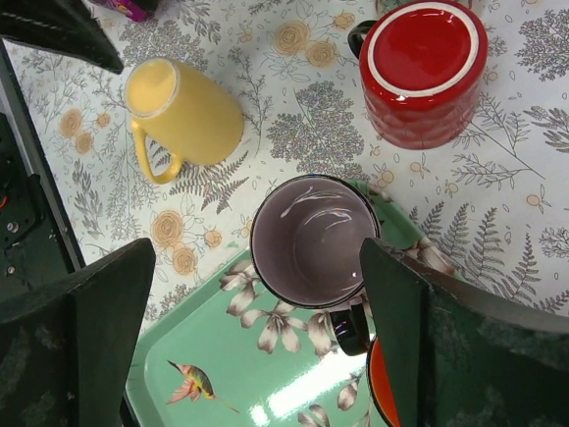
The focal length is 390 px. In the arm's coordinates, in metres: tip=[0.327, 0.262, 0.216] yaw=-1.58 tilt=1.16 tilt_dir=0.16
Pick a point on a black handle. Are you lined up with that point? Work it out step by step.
Black handle: pixel (349, 323)
Spot straight below the gripper: (340, 277)
Error right in the image ≈ 0.016 m
Error up in the image ≈ -0.033 m
Image right, in the arm's axes = (cos(yaw), sin(yaw)) = (cos(-1.58), sin(-1.58)) = (-0.009, -1.000)
Image up, in the arm's axes = (-sin(yaw), cos(yaw)) = (1.000, -0.009)
Move = error right × image right + error up × image up = 0.016 × (-0.009, -1.000) + (-0.033) × (1.000, -0.009) = (-0.033, -0.016) m
New position = tip + move = (0.327, 0.262) + (-0.033, -0.016) = (0.294, 0.246) m
Length of the move = √((-0.033)² + (-0.016)²) = 0.037 m
Lined up (within 0.02 m)? 0.037 ≥ 0.02, so no
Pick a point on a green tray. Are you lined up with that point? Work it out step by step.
Green tray: pixel (269, 364)
Spot straight below the gripper: (340, 277)
Error right in the image ≈ -0.068 m
Error up in the image ≈ -0.073 m
Image right, in the arm's axes = (cos(yaw), sin(yaw)) = (cos(-1.58), sin(-1.58)) = (-0.009, -1.000)
Image up, in the arm's axes = (-sin(yaw), cos(yaw)) = (1.000, -0.009)
Move = error right × image right + error up × image up = -0.068 × (-0.009, -1.000) + (-0.073) × (1.000, -0.009) = (-0.072, 0.069) m
New position = tip + move = (0.327, 0.262) + (-0.072, 0.069) = (0.255, 0.331) m
Length of the move = √((-0.072)² + 0.069²) = 0.100 m
Lined up (within 0.02 m)? 0.100 ≥ 0.02, so no
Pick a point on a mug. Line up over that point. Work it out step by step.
Mug: pixel (180, 109)
Spot straight below the gripper: (340, 277)
Error right in the image ≈ -0.109 m
Error up in the image ≈ 0.136 m
Image right, in the arm's axes = (cos(yaw), sin(yaw)) = (cos(-1.58), sin(-1.58)) = (-0.009, -1.000)
Image up, in the arm's axes = (-sin(yaw), cos(yaw)) = (1.000, -0.009)
Move = error right × image right + error up × image up = -0.109 × (-0.009, -1.000) + 0.136 × (1.000, -0.009) = (0.137, 0.108) m
New position = tip + move = (0.327, 0.262) + (0.137, 0.108) = (0.464, 0.370) m
Length of the move = √(0.137² + 0.108²) = 0.174 m
Lined up already (within 0.02 m)? 0.174 ≥ 0.02, so no
